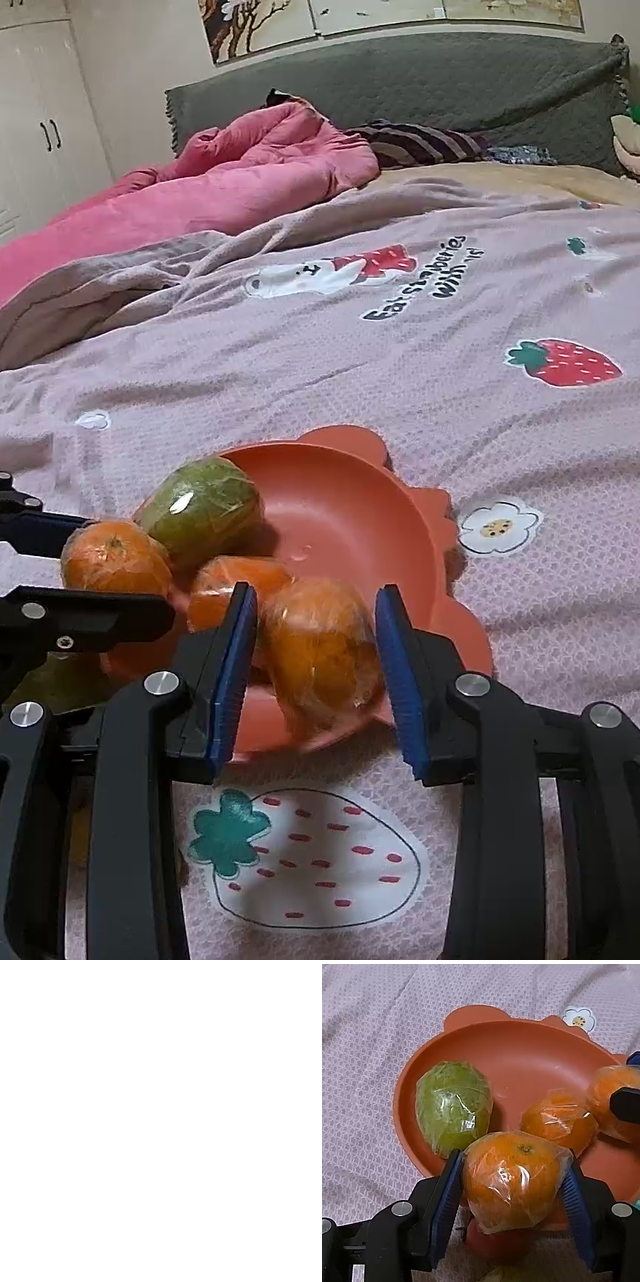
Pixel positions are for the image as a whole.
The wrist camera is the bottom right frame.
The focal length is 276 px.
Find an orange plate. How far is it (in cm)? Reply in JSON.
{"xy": [537, 1055], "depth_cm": 18.9}
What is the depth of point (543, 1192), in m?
0.095
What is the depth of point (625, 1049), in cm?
19.9
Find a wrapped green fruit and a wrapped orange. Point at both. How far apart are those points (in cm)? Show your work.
Wrapped green fruit: at (453, 1107), depth ~ 12.8 cm
Wrapped orange: at (558, 1119), depth ~ 13.2 cm
Difference across the image ~ 5.0 cm
Depth difference = 13.2 - 12.8 = 0.4 cm
Straight-line distance = sqrt(difference across the image**2 + depth difference**2) = sqrt(5.0**2 + 0.4**2) = 5.0 cm
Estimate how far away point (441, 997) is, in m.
0.207
